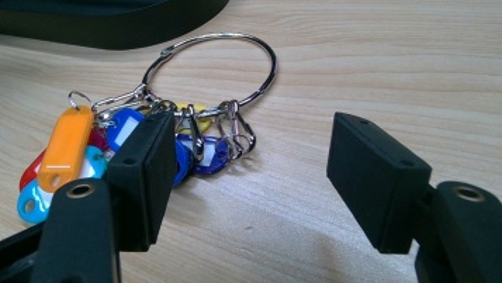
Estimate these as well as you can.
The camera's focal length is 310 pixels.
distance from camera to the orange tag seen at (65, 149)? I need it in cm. The depth is 14.9 cm.
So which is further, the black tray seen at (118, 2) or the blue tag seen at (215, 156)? It would be the black tray.
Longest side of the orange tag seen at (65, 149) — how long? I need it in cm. I make the orange tag seen at (65, 149) about 4.6 cm.
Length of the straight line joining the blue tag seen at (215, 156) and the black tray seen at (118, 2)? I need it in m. They're about 0.225 m apart.
